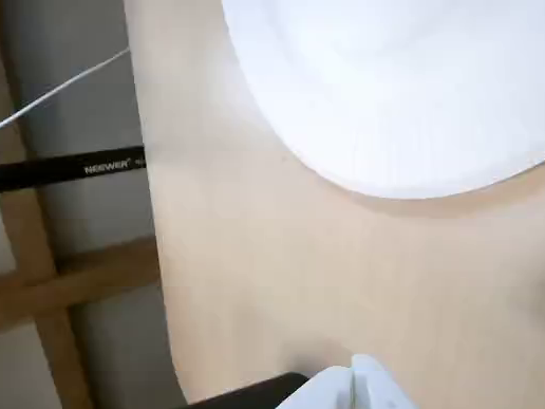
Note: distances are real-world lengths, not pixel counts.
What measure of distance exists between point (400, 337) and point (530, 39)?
0.112m

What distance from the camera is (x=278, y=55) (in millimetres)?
166

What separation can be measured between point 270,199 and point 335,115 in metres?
0.068

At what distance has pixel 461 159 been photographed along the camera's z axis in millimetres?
109

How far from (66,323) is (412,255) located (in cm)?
84.0

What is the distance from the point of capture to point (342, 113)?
0.469 ft

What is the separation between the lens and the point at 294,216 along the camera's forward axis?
188mm

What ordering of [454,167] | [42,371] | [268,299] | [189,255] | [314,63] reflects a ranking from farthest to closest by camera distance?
[42,371] → [189,255] → [268,299] → [314,63] → [454,167]

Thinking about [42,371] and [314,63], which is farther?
[42,371]

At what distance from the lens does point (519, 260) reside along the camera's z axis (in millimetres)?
111

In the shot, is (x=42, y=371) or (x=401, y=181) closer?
(x=401, y=181)

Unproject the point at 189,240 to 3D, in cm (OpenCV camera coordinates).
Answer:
(-6.8, 2.9, 29.7)

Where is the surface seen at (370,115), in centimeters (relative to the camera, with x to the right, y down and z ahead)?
(3.5, -3.2, 13.4)

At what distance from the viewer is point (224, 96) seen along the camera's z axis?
217mm

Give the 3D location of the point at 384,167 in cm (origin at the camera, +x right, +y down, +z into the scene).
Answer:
(4.0, -1.3, 13.0)

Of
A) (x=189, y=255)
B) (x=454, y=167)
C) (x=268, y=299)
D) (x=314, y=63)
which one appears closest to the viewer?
(x=454, y=167)

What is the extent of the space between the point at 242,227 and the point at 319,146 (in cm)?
9.3

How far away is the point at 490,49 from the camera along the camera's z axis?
100mm

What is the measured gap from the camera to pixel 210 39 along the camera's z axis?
0.216 m

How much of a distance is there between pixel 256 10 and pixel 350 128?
0.077 meters

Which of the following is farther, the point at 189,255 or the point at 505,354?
the point at 189,255

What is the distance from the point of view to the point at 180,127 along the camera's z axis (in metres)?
0.272
